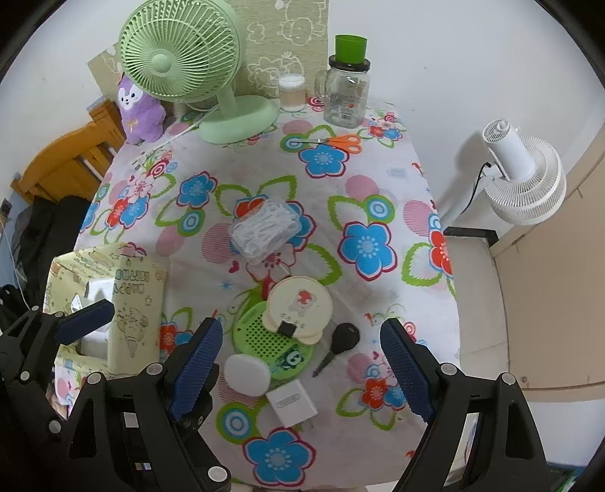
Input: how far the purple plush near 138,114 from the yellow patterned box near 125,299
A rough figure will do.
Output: 441 mm
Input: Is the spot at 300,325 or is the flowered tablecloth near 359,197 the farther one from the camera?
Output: the flowered tablecloth near 359,197
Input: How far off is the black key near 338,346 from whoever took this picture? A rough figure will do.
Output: 250 mm
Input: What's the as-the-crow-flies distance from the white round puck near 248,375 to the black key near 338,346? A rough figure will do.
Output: 106 mm
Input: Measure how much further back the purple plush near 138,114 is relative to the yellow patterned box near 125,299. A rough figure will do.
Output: 157 mm
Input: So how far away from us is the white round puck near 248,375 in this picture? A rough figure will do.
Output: 225 mm
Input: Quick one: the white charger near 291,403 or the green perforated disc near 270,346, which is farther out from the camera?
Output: the green perforated disc
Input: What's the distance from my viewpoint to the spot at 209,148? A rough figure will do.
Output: 395 mm
